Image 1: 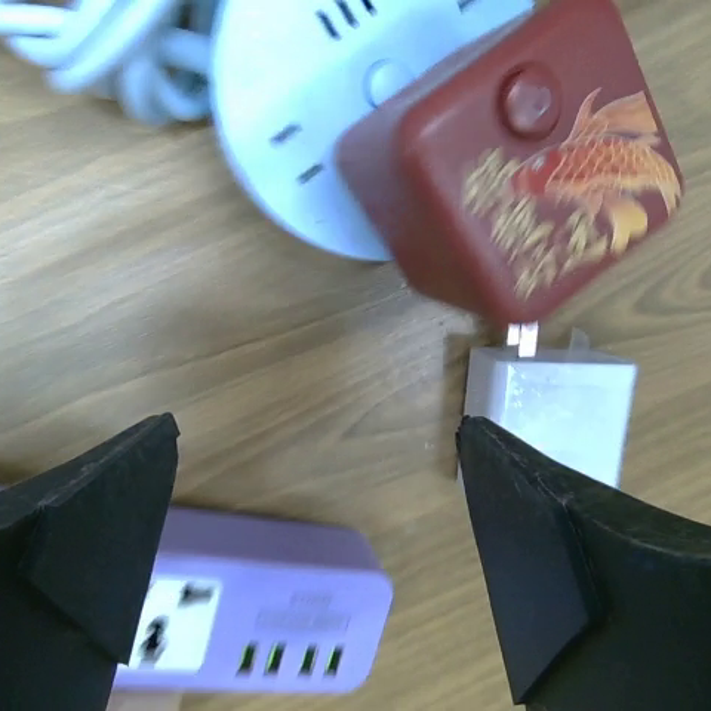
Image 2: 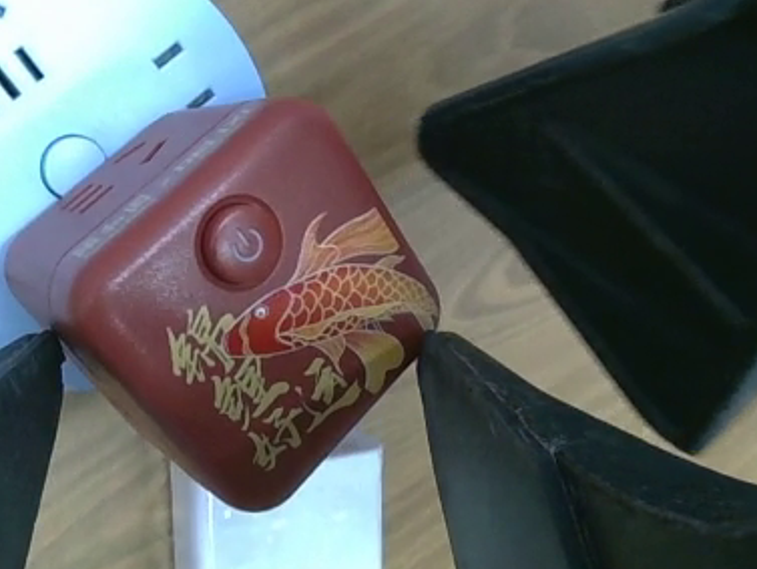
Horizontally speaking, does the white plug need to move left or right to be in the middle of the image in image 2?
right
